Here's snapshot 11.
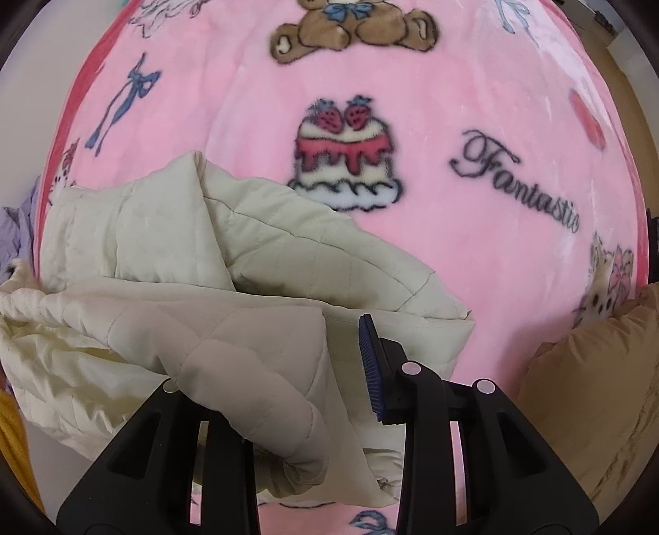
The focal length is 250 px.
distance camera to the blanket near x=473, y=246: 17.4 cm
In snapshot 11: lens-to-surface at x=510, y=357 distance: 16.5 cm
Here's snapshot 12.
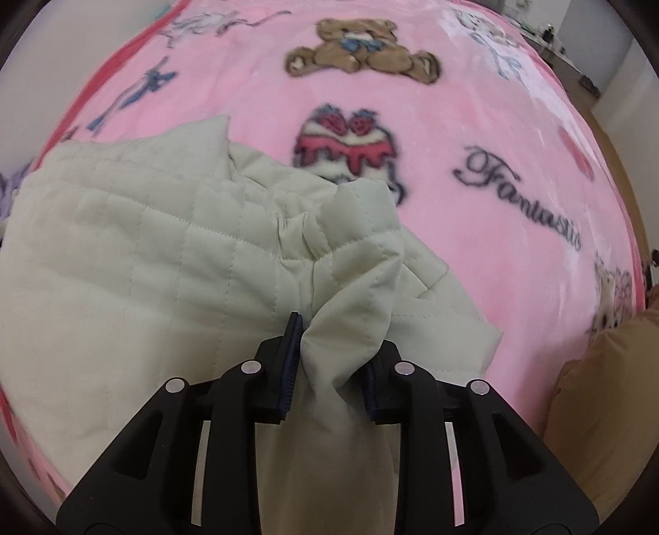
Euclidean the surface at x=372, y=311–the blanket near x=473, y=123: 22.3 cm
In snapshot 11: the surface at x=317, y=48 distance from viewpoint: 19.1 cm
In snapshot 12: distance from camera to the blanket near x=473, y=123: 19.2 cm
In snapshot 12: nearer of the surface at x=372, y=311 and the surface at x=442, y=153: the surface at x=372, y=311
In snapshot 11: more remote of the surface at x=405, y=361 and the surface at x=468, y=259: the surface at x=468, y=259
